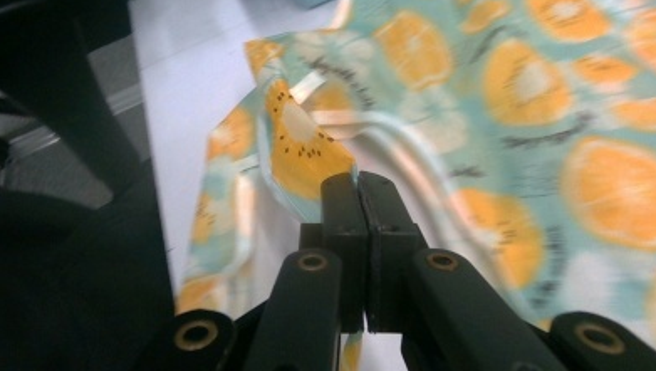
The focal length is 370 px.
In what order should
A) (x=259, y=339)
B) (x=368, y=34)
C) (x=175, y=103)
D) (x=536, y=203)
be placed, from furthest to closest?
(x=175, y=103) → (x=368, y=34) → (x=536, y=203) → (x=259, y=339)

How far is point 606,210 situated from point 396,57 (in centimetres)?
12.2

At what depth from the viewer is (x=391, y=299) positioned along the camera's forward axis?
0.261 feet

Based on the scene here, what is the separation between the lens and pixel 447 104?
186 millimetres

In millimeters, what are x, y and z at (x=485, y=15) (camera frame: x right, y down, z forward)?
(85, -92, 197)

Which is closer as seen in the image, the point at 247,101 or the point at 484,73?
the point at 484,73

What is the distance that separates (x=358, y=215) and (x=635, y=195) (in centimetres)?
14.2

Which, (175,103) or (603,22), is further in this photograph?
(175,103)

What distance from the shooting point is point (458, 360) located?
5.2cm

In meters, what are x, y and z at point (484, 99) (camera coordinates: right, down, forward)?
(0.077, -0.043, 0.182)

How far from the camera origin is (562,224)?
0.511 ft

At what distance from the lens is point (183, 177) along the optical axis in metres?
0.21

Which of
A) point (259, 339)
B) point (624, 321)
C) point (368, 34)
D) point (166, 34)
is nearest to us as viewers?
point (259, 339)

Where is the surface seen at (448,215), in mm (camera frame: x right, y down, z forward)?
(53, 13, 162)

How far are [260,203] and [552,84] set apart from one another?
0.15m

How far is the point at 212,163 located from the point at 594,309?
0.18m

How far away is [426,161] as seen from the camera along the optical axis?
0.17m

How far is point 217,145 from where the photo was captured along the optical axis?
203 millimetres

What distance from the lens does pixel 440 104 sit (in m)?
0.18

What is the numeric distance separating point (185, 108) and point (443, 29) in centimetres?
16.6

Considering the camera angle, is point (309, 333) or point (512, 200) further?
point (512, 200)

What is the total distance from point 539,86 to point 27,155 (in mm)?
1330

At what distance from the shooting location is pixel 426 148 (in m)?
0.17
